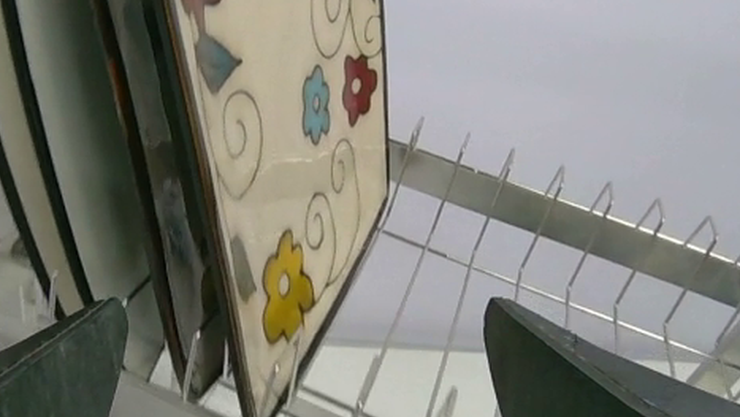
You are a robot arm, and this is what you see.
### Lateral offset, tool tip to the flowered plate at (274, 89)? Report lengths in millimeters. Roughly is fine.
Left by 12 mm

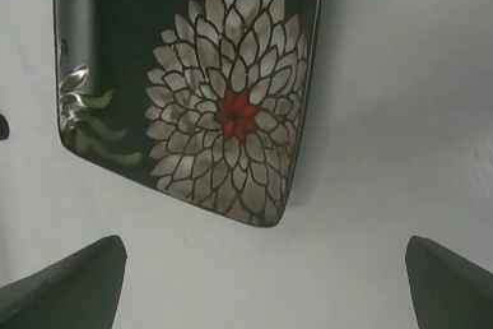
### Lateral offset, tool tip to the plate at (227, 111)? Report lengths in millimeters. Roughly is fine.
Left by 21 mm

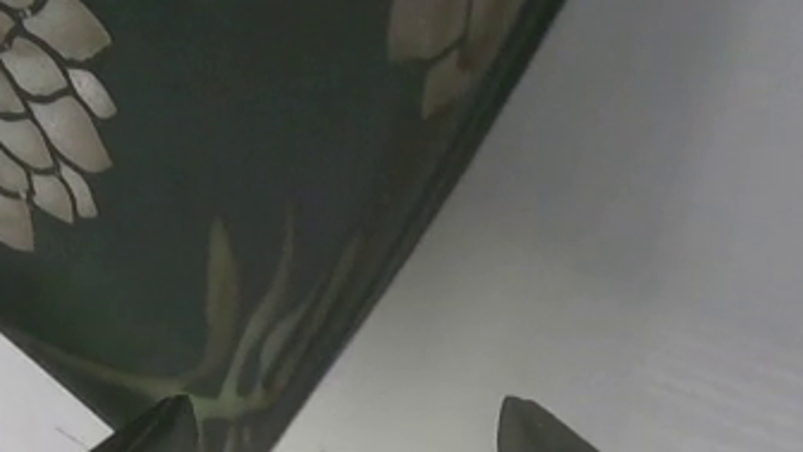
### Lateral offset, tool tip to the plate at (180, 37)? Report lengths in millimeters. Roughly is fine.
Left by 30 mm

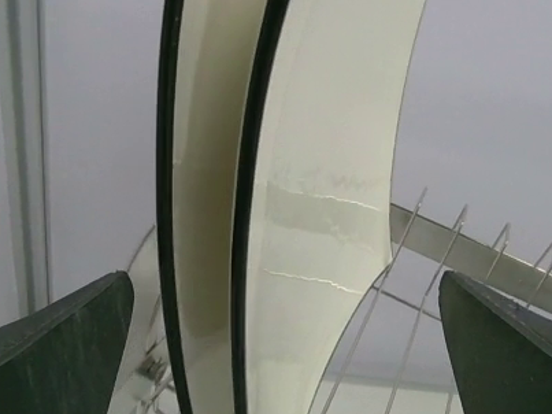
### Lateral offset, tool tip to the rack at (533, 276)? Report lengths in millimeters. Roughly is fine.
Right by 168 mm

